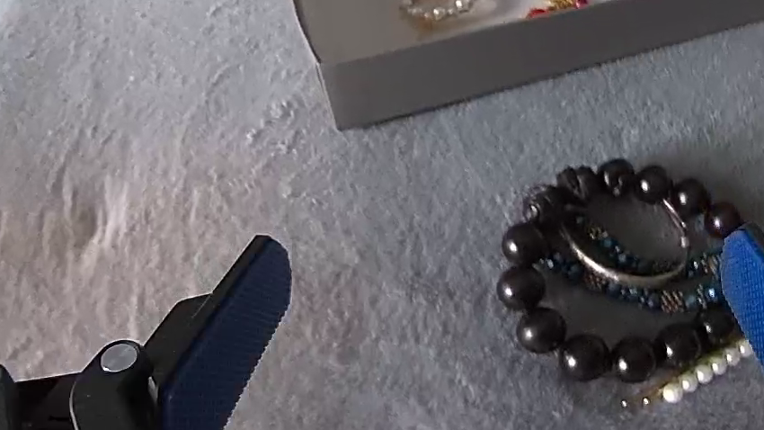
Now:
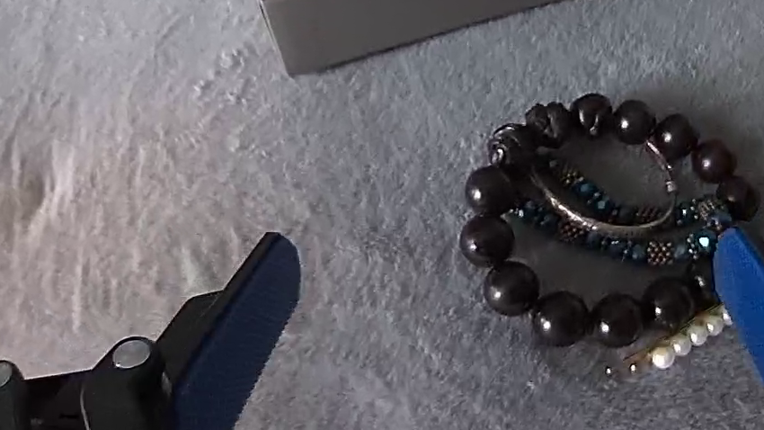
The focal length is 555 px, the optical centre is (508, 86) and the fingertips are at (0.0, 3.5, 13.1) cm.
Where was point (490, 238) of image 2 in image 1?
[524, 286]
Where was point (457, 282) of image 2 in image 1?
[492, 323]
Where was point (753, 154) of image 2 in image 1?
[761, 214]
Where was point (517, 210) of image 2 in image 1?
[547, 261]
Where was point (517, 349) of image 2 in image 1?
[544, 383]
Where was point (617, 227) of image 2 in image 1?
[636, 277]
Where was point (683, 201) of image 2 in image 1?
[695, 255]
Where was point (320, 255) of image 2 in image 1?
[368, 296]
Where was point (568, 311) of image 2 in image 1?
[591, 351]
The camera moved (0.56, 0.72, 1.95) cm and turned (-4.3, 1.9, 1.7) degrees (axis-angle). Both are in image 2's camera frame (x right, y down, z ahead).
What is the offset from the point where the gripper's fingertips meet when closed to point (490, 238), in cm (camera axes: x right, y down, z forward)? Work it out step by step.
Same point in image 1: (524, 286)
Lens distortion: too large to triangulate
Depth ≈ 14.1 cm
Right of the camera = (x - centre x) * depth / focal length = (490 - 508) * 14.1 / 555 = -0.5 cm
Down from the camera = (y - centre y) * depth / focal length = (238 - 86) * 14.1 / 555 = 3.9 cm
Offset = (right, down, depth) - fingertips = (-0.5, 3.9, 14.1) - (0.0, 3.5, 13.1) = (-0.5, 0.4, 1.0) cm
Would the fingertips close on that exact spot? maybe
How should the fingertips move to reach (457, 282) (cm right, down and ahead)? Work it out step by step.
Same point in image 1: (492, 323)
Lens distortion: significant, but it mostly cancels in the depth
Corrected for the turn = (492, 323) rotated by (4.3, -1.9, -1.7) degrees = (481, 276)
Disparity in x = 481 - 457 = 24 px
Pixels from centre = 481 - 508 = -27 px
Depth = (focal length * move right - pixels from centre * move ahead) / disparity = (555 * 0.56 - (-27) * 1.95) / 24 = (310.8 - (-52.65)) / 24 = 363.45 / 24 = 15.1 cm
Right of the camera ≈ -1.5 cm
Down from the camera ≈ 5.6 cm
Offset = (right, down, depth) - fingertips = (-1.5, 5.6, 15.1) - (0.0, 3.5, 13.1) = (-1.5, 2.1, 2.0) cm
Would the fingertips close on that exact spot? no
